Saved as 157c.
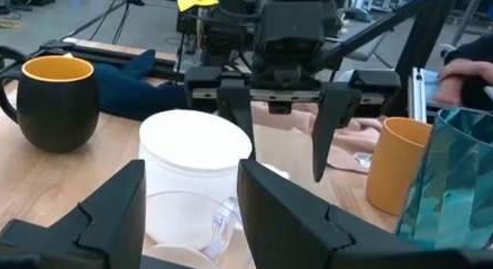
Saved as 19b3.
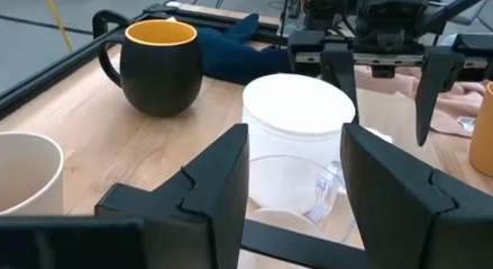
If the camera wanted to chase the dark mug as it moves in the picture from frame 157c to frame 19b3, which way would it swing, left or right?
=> Right
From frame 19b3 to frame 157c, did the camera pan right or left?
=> Right
